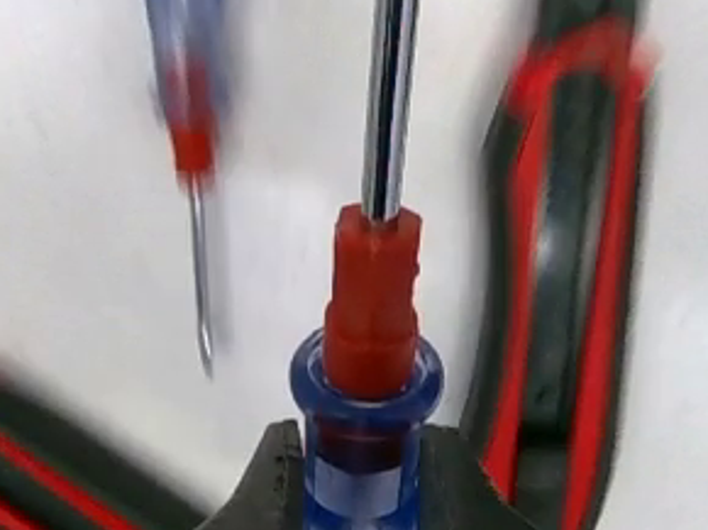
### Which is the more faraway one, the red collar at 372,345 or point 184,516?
Point 184,516

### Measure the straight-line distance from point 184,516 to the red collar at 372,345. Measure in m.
0.134m

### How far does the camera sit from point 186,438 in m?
0.236m

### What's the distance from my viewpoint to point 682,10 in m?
0.191m

